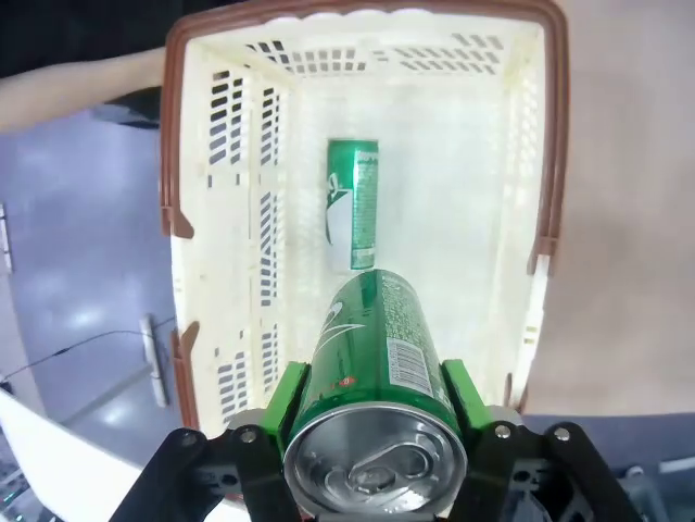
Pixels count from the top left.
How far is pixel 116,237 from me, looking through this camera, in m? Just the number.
1.570
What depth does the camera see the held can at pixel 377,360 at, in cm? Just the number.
11.6
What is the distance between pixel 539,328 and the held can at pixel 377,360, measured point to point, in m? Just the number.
0.136
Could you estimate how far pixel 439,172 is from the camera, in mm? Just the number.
386
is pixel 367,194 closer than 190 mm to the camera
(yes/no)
No
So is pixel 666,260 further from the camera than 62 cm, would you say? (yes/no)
No
